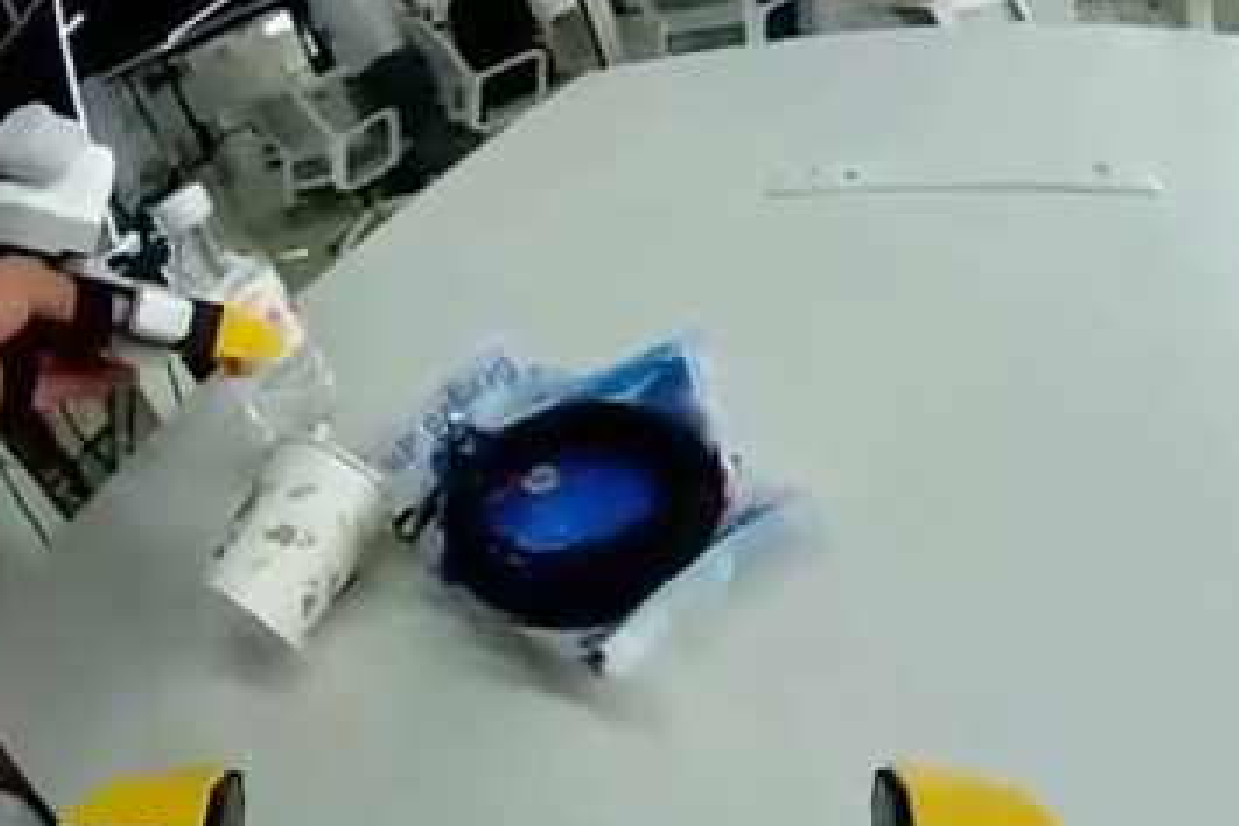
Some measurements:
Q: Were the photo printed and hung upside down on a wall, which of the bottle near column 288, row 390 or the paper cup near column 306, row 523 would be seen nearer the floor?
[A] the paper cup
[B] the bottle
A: [B] the bottle
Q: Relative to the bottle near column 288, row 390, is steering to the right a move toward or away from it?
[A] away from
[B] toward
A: [A] away from
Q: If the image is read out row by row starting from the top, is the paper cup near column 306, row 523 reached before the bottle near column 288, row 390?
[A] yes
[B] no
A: [B] no
